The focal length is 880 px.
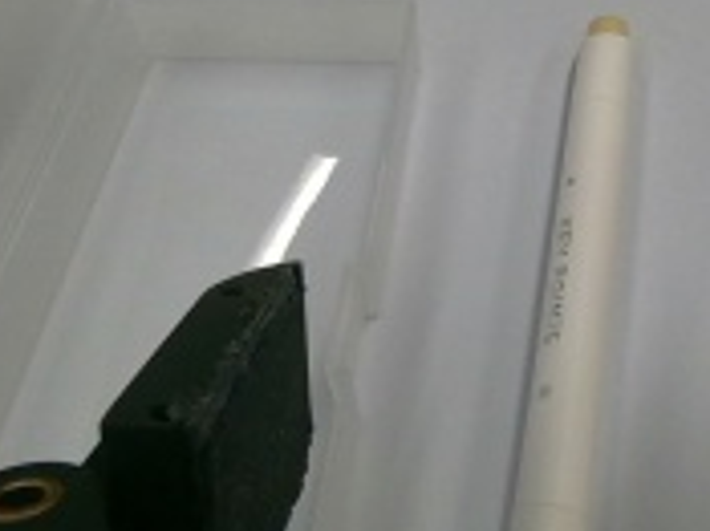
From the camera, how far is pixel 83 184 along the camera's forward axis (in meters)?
0.210

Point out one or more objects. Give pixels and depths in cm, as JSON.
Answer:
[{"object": "white pen", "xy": [561, 370], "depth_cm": 15.5}]

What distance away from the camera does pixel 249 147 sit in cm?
20.9

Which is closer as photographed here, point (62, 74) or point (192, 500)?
point (192, 500)

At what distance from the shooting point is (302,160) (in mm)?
204

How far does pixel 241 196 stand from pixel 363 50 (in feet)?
0.158

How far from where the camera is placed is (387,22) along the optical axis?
0.685ft

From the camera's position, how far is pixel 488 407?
6.41 inches

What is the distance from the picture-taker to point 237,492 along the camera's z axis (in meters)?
0.078

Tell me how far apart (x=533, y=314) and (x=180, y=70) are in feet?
0.366

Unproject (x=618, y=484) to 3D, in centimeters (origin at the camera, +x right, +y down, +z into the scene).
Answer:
(4.6, 3.9, 15.0)

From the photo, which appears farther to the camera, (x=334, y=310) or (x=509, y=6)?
(x=509, y=6)

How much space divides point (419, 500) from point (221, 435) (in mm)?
88

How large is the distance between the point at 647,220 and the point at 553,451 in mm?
60

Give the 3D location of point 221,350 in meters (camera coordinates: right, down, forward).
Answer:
(-0.012, 0.008, 0.082)

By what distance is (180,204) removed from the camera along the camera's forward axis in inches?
7.96

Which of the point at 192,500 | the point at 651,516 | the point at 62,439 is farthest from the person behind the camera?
the point at 62,439

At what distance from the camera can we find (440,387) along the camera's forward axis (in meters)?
0.167
